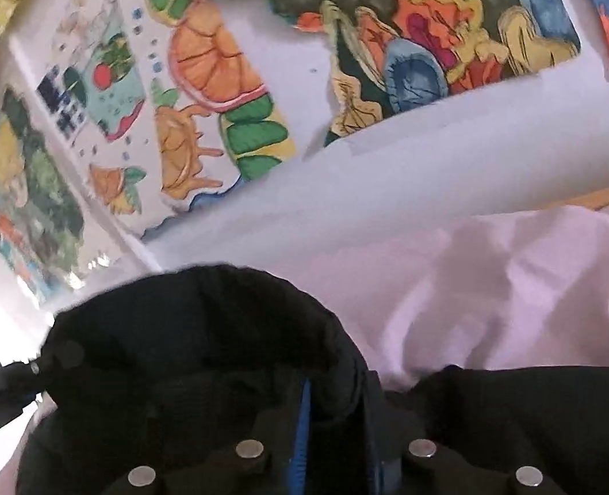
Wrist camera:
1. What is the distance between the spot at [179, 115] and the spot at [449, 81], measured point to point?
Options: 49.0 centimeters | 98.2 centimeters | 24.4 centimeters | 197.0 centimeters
24.4 centimeters
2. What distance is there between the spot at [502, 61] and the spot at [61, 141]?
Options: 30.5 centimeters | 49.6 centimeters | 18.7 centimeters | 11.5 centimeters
49.6 centimeters
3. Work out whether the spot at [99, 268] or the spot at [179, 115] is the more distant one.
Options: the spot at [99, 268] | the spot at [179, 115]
the spot at [99, 268]
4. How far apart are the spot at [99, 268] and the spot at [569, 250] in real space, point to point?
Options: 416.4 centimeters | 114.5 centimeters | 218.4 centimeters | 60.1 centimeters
60.1 centimeters
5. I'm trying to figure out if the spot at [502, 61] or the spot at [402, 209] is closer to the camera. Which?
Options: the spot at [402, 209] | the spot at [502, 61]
the spot at [502, 61]
